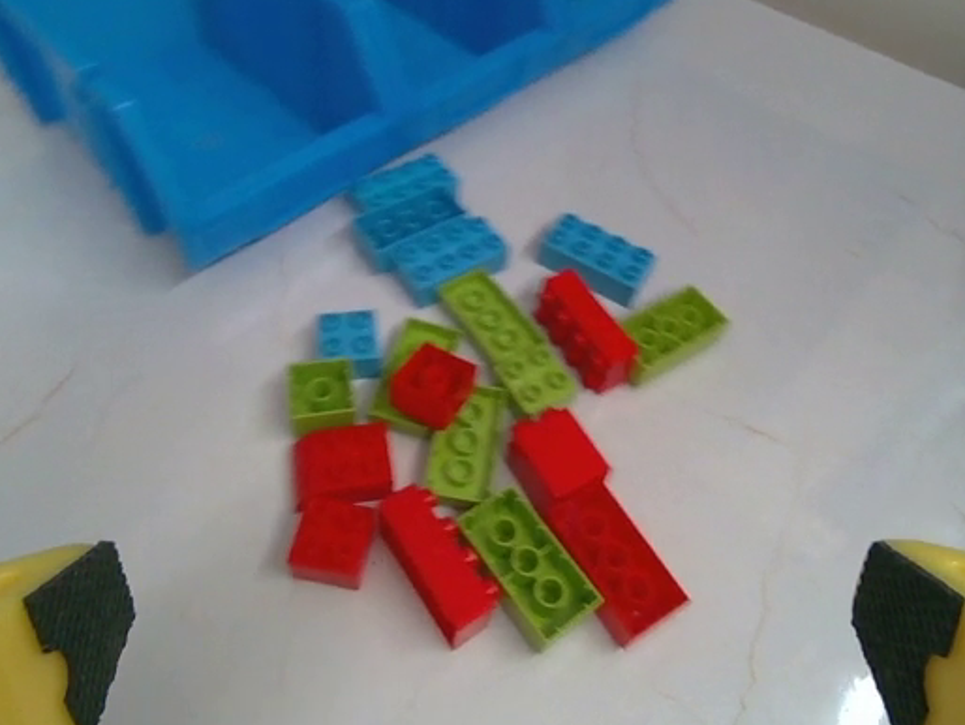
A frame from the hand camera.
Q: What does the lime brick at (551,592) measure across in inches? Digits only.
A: 1.2
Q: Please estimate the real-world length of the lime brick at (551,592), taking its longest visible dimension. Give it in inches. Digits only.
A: 2.5
